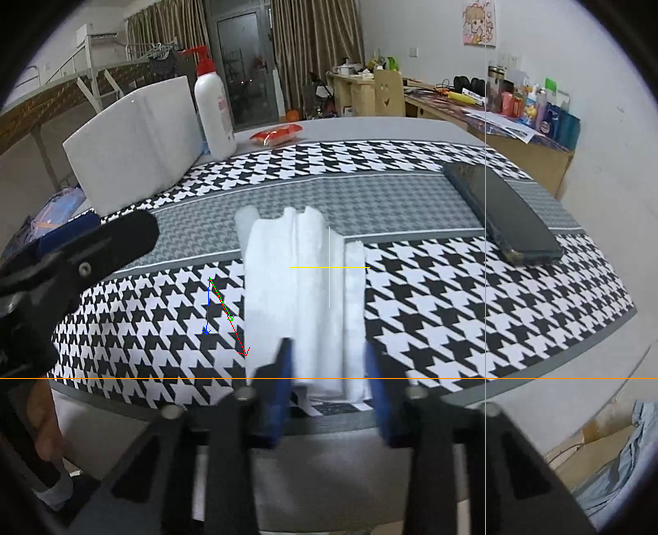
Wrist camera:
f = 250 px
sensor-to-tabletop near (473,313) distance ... 5.5 inches
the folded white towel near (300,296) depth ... 5.0 inches
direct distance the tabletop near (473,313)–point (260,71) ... 160.5 inches
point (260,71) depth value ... 102.9 inches
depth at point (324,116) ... 83.8 inches
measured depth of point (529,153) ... 20.5 inches
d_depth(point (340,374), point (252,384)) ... 1.2 inches
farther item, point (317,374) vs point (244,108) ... point (244,108)
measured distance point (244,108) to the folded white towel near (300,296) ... 162.2 inches
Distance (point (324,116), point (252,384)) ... 103.8 inches
